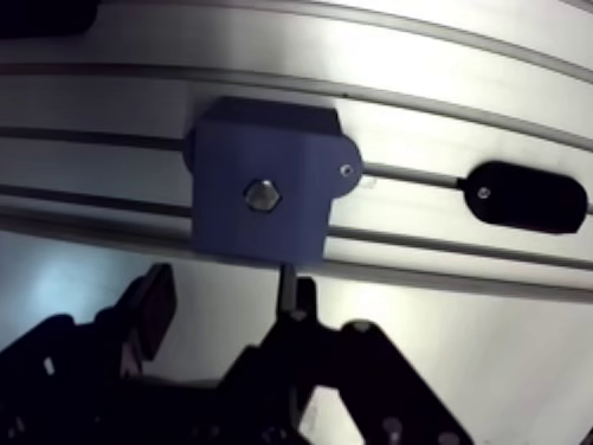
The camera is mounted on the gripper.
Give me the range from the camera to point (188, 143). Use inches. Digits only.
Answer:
11.3
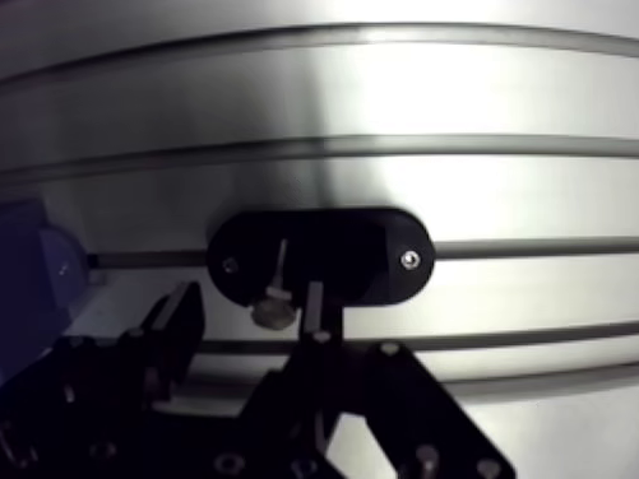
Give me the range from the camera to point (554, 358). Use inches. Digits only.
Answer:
9.4
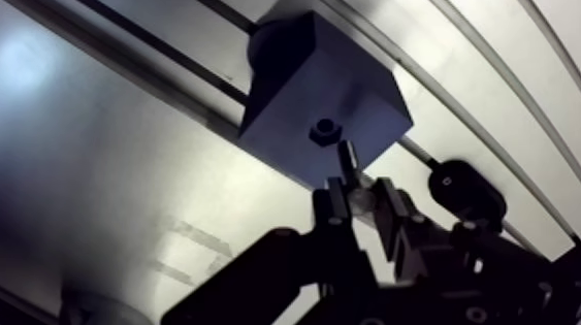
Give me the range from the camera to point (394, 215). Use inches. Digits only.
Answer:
5.7
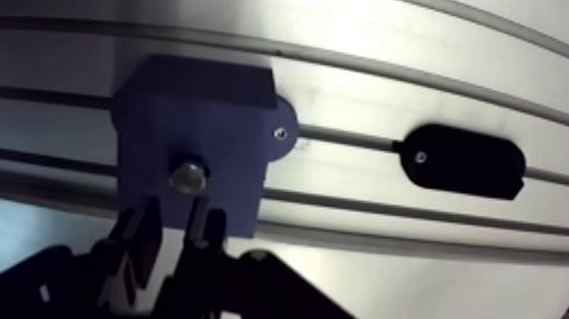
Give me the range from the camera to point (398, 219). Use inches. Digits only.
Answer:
12.4
